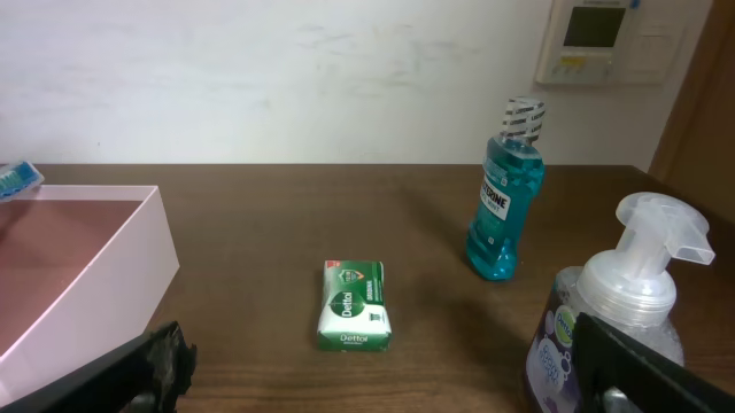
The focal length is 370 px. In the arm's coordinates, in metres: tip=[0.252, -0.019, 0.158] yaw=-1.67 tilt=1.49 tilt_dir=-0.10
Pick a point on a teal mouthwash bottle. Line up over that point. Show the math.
Teal mouthwash bottle: pixel (511, 164)
Going straight down, the gripper lands: below the image
Gap right in the image ≈ 0.131 m
Gap up in the image ≈ 0.241 m
Image right, in the arm's axes = (cos(yaw), sin(yaw)) = (cos(-1.67), sin(-1.67)) = (-0.099, -0.995)
Image up, in the arm's axes = (-sin(yaw), cos(yaw)) = (0.995, -0.099)
Move = gap right × image right + gap up × image up = 0.131 × (-0.099, -0.995) + 0.241 × (0.995, -0.099) = (0.227, -0.154) m
New position = tip + move = (0.252, -0.019) + (0.227, -0.154) = (0.479, -0.173) m
Distance to move = √(0.227² + (-0.154)²) = 0.274 m
Lined up to begin with (within 0.02 m)? 0.274 ≥ 0.02, so no
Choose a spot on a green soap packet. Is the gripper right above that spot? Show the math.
Green soap packet: pixel (353, 330)
Going straight down, the gripper lands: below the image
Gap right in the image ≈ -0.005 m
Gap up in the image ≈ 0.136 m
Image right, in the arm's axes = (cos(yaw), sin(yaw)) = (cos(-1.67), sin(-1.67)) = (-0.099, -0.995)
Image up, in the arm's axes = (-sin(yaw), cos(yaw)) = (0.995, -0.099)
Move = gap right × image right + gap up × image up = -0.005 × (-0.099, -0.995) + 0.136 × (0.995, -0.099) = (0.136, -0.008) m
New position = tip + move = (0.252, -0.019) + (0.136, -0.008) = (0.388, -0.027) m
Distance to move = √(0.136² + (-0.008)²) = 0.136 m
Lined up (within 0.02 m)? 0.136 ≥ 0.02, so no
